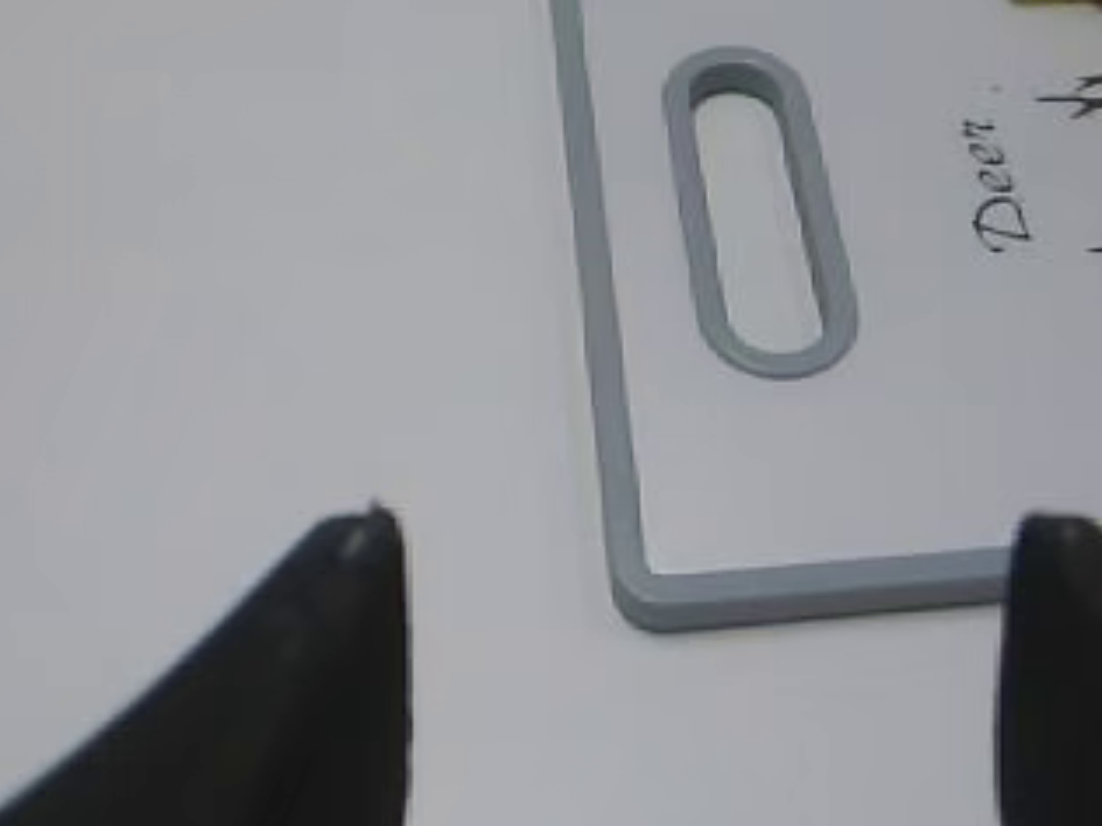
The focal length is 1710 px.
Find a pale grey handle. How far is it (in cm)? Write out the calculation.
Pixel: (743, 71)
Endpoints: (683, 225), (832, 200)
Span in the image = √((832 − 683)² + (225 − 200)²) = 151 px
Actual span ≈ 4.0 cm
Distance from the camera = focal length × actual span ÷ span in the image = 1710 × 4.0 ÷ 151 = 45.3 cm
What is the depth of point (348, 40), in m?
0.498
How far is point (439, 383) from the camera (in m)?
0.420
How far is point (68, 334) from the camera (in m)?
0.427
